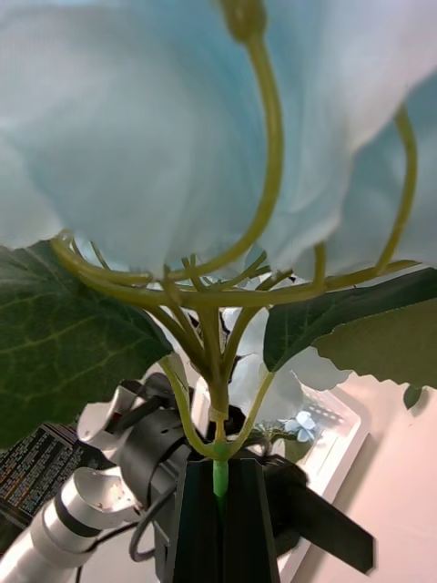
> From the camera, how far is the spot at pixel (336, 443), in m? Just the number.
0.605
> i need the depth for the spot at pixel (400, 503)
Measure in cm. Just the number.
45.4
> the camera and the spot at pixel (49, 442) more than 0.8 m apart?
Yep.
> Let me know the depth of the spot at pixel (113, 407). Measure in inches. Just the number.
14.4
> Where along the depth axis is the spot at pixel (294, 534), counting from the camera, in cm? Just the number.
25.0
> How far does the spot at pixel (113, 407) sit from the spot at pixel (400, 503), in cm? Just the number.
38.4
